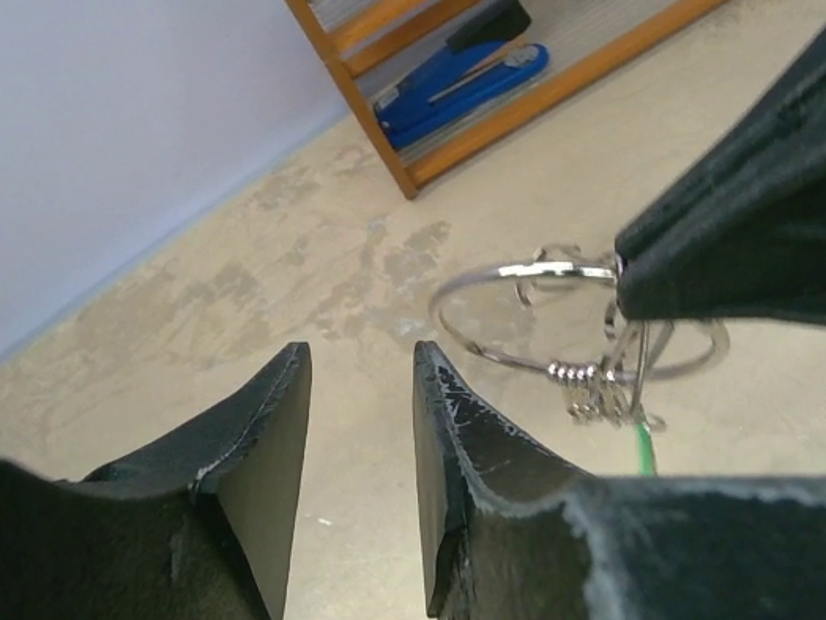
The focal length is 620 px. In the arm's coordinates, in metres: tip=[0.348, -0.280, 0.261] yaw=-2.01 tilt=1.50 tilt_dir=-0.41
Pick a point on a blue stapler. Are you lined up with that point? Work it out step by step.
Blue stapler: pixel (456, 81)
Going straight down, the gripper lands at: (555, 554)
Offset right in the picture ≈ -0.014 m
Offset up in the picture ≈ 0.352 m
Picture right, in the arm's axes = (cos(yaw), sin(yaw)) = (cos(-2.01), sin(-2.01)) = (-0.425, -0.905)
Picture up, in the arm's axes = (-sin(yaw), cos(yaw)) = (0.905, -0.425)
Move = offset right * picture right + offset up * picture up = -0.014 * (-0.425, -0.905) + 0.352 * (0.905, -0.425) = (0.325, -0.137) m
Target = tip + move = (0.348, -0.280) + (0.325, -0.137) = (0.673, -0.417) m
Distance to move = sqrt(0.325^2 + (-0.137)^2) = 0.353 m
Lined up (within 0.02 m)? 0.353 >= 0.02, so no
